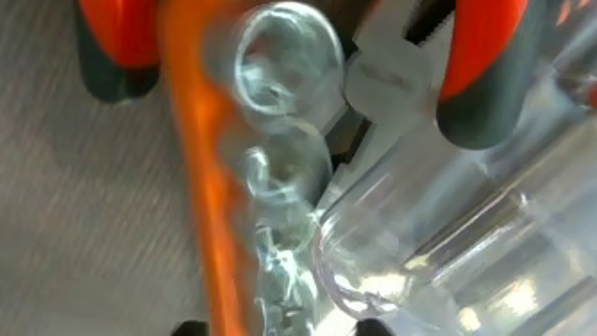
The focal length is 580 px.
The spot at (x=451, y=70) sits eight centimetres from the camera.
Along the camera's viewing axis, the spot at (x=31, y=201) is twelve centimetres out.
The depth of the spot at (x=54, y=202) is twelve centimetres.
Along the camera's viewing axis, the spot at (x=4, y=61) is ten centimetres out.
The distance of the spot at (x=134, y=108) from the spot at (x=54, y=202) is about three centimetres.
The spot at (x=574, y=211) sits twelve centimetres from the camera.
The z-distance from the camera to the spot at (x=134, y=108) is eleven centimetres.
The actual distance between the spot at (x=574, y=211) and the spot at (x=106, y=136) is close to nine centimetres.
